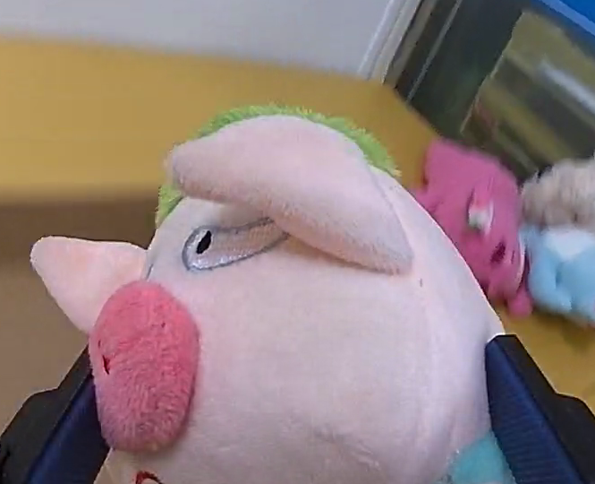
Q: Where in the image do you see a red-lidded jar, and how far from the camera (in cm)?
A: The camera can't see the red-lidded jar from here.
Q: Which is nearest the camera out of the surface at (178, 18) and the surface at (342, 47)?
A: The surface at (178, 18).
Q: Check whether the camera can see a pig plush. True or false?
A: True.
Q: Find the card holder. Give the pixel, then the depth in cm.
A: I don't see the card holder anywhere in the frame.
